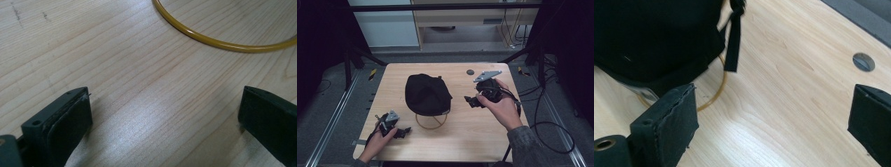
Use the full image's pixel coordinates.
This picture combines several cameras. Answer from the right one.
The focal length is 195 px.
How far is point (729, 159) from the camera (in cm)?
28.9
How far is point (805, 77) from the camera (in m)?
0.376
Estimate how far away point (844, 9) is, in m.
1.432
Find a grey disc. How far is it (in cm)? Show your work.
Pixel: (863, 62)
Endpoints: (856, 54), (871, 69)
Size in pixels = √((871 − 856)² + (69 − 54)²) = 21 px
Real size ≈ 4.6 cm
Distance = focal length × real size / size in pixels = 195 × 4.6 / 21 = 42.7 cm
